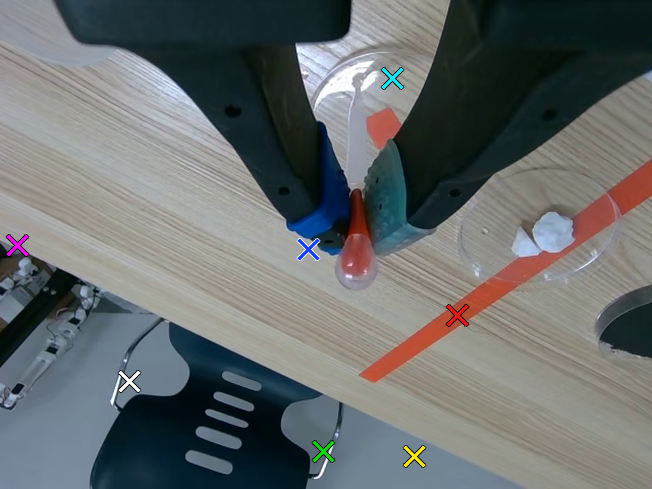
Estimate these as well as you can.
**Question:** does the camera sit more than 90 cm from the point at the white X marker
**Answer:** Yes

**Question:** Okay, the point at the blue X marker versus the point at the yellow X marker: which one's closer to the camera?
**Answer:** The point at the blue X marker

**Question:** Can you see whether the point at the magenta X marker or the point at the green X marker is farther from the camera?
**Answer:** The point at the green X marker

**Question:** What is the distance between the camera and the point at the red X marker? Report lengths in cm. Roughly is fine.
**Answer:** 32 cm

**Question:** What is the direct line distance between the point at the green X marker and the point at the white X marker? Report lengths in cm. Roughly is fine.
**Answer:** 73 cm

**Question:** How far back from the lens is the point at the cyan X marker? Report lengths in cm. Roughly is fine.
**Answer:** 21 cm

